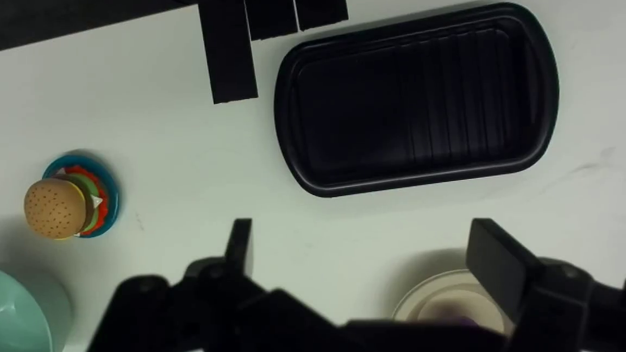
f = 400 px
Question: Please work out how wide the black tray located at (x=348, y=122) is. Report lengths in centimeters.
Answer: about 15.7 centimeters

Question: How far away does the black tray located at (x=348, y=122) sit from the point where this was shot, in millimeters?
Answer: about 404 millimeters

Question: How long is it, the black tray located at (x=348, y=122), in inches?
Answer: about 10.3 inches

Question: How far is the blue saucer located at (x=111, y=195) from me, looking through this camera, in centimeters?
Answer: about 45.4 centimeters

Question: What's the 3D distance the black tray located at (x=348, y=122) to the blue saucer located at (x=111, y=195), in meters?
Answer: about 0.277 meters

